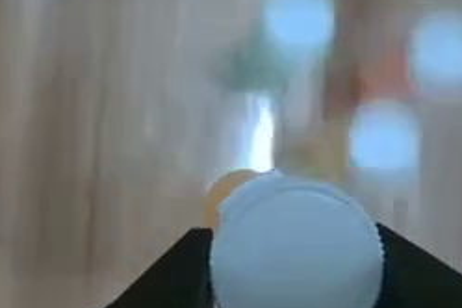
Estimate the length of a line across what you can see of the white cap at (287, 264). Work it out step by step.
Physical span ≈ 2.5 cm
Edges: (213, 250), (380, 283)
Apparent span = √((380 - 213)² + (283 - 250)²) = 170 px
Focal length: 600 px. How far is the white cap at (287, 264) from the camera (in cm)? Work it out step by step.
Depth = focal length × physical span / apparent span = 600 × 2.5 / 170 = 8.8 cm
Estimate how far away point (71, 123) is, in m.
0.265
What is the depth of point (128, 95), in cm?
26.9
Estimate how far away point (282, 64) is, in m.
0.280
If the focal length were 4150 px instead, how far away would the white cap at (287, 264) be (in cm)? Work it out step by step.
Depth = focal length × physical span / apparent span = 4150 × 2.5 / 170 = 61.0 cm
